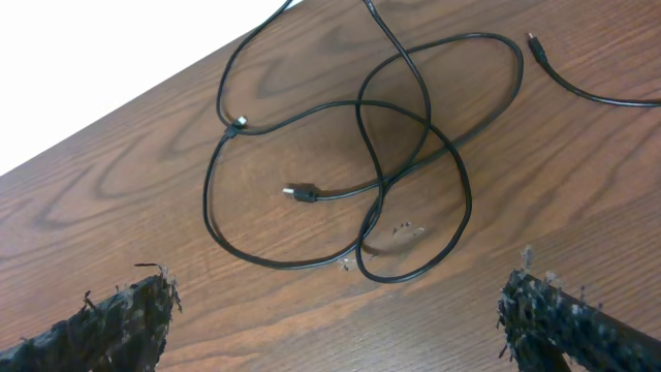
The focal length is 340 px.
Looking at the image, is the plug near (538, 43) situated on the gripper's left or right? Right.
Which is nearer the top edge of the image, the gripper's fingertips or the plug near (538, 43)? The plug near (538, 43).
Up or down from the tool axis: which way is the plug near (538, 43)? Up.
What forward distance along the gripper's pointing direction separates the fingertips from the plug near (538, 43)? About 258 mm.
